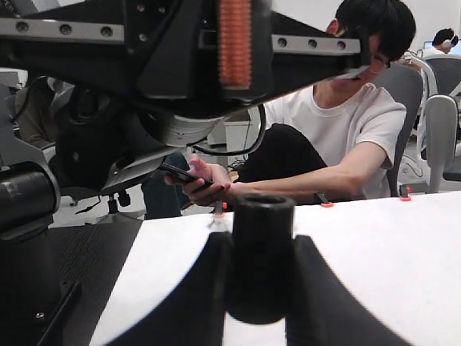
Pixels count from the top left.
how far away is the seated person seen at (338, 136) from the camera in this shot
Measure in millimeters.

It's 956 mm away.

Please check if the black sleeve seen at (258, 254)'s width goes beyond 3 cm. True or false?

false

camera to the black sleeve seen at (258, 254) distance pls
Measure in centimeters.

Close to 10.1 cm.

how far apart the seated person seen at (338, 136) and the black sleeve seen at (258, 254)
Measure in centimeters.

I get 88.1 cm.

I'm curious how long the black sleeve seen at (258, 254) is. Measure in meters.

I'd put the black sleeve seen at (258, 254) at 0.033 m.

